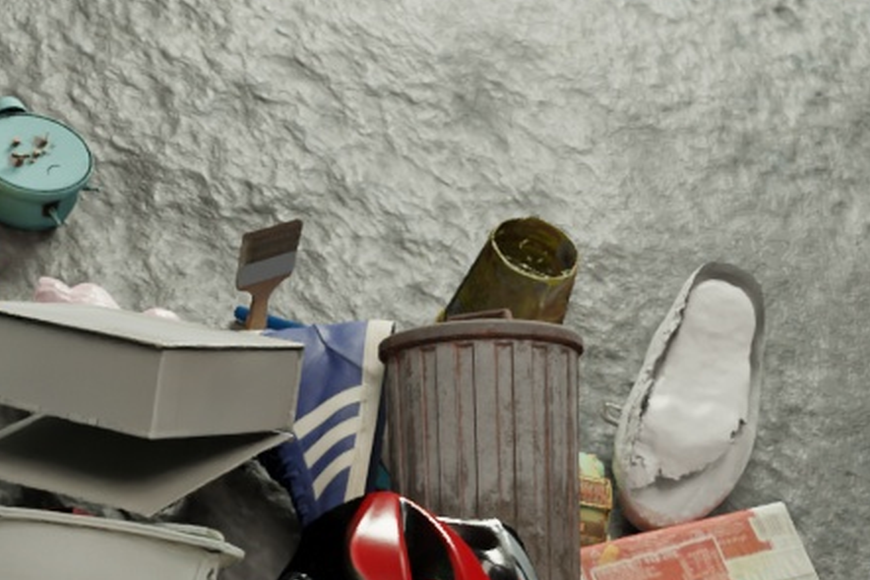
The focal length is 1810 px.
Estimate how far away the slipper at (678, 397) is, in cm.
134.7
